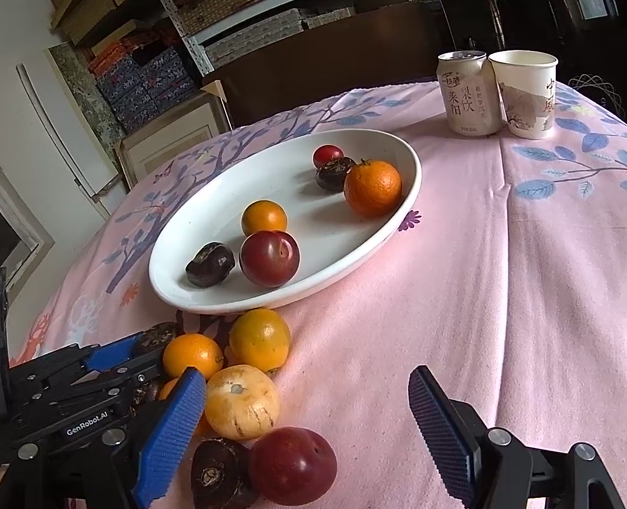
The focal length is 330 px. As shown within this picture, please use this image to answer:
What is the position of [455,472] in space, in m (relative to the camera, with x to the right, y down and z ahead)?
(0.037, 0.055, 0.065)

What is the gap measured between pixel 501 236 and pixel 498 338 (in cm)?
8.2

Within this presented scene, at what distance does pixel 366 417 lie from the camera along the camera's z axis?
0.488 feet

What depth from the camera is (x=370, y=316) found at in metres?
0.196

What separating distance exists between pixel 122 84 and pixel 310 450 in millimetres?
1730

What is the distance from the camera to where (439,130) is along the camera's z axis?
13.52 inches

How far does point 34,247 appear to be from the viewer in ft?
3.459

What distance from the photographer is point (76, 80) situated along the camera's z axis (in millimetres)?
1127

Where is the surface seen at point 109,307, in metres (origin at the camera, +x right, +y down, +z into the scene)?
(-0.243, 0.058, 0.331)

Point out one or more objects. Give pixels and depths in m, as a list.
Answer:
- drink can [466, 93]: 0.280 m
- paper cup [527, 93]: 0.235 m
- pink patterned cloth [545, 296]: 0.152 m
- red plum [293, 465]: 0.114 m
- chestnut [218, 476]: 0.130 m

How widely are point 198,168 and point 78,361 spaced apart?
1.403 ft

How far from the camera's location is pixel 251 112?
1.185m

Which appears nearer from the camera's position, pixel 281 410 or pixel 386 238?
pixel 281 410

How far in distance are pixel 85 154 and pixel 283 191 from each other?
4.712 ft

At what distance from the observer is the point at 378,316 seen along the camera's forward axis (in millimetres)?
194

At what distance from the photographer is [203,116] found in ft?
3.880

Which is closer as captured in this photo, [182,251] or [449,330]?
[449,330]

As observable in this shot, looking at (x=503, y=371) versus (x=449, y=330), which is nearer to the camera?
(x=503, y=371)
